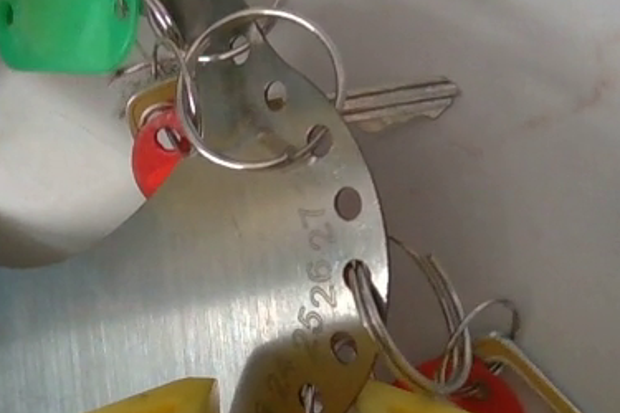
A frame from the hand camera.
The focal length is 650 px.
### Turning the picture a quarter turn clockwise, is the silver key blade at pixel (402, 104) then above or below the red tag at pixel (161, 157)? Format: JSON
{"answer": "below"}

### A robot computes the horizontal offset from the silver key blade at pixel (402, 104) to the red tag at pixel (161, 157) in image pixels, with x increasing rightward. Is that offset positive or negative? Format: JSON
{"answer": "negative"}

